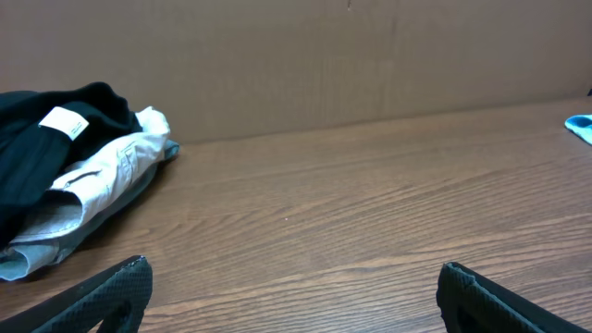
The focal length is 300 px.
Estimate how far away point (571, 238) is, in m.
0.35
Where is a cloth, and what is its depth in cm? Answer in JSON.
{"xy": [38, 148], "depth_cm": 27.8}
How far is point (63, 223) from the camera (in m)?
0.28
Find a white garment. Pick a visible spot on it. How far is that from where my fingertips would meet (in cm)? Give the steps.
Where the fingertips would meet: pixel (294, 274), depth ≈ 9.5 cm
White garment: pixel (97, 178), depth ≈ 30.8 cm
Ahead = object depth − fingertip depth = 30.8 − 9.5 = 21.3 cm
Right of the fingertips ≈ -20.6 cm
Down from the fingertips ≈ -2.2 cm
Straight-line distance = √(ahead² + right² + down²) = √(21.3² + (-20.6)² + (-2.2)²) = 29.7 cm
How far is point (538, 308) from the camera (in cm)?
6.4
